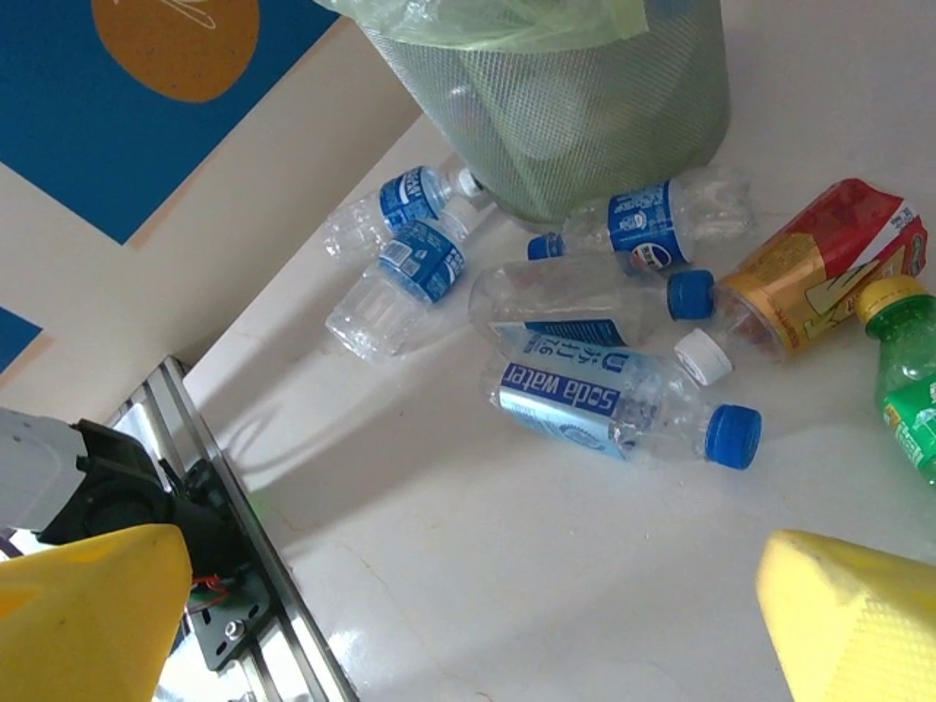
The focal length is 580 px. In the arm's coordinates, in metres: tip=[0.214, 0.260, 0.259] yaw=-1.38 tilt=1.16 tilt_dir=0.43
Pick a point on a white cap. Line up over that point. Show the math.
White cap: pixel (704, 351)
Spot straight below the gripper: (719, 694)
Error right in the image ≈ 0.037 m (as if seen from straight overhead; perspective puts the point's pixel left of the landing spot)
Error up in the image ≈ 0.160 m
Image right, in the arm's axes = (cos(yaw), sin(yaw)) = (cos(-1.38), sin(-1.38)) = (0.190, -0.982)
Image up, in the arm's axes = (-sin(yaw), cos(yaw)) = (0.982, 0.190)
Move = error right * image right + error up * image up = 0.037 * (0.190, -0.982) + 0.160 * (0.982, 0.190) = (0.164, -0.006) m
New position = tip + move = (0.214, 0.260) + (0.164, -0.006) = (0.378, 0.254) m
Distance to move = sqrt(0.164^2 + (-0.006)^2) = 0.164 m
Lined up already (within 0.02 m)? 0.164 >= 0.02, so no
